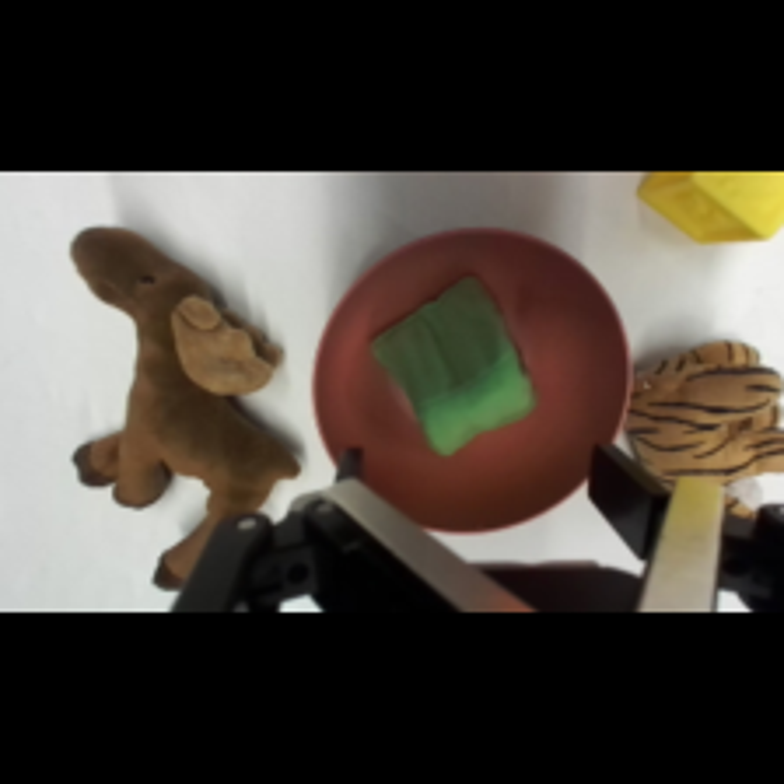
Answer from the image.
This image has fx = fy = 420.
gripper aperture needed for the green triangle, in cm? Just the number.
6.6
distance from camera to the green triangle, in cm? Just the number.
24.1
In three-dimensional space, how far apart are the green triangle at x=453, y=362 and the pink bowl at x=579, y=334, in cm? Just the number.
7.8
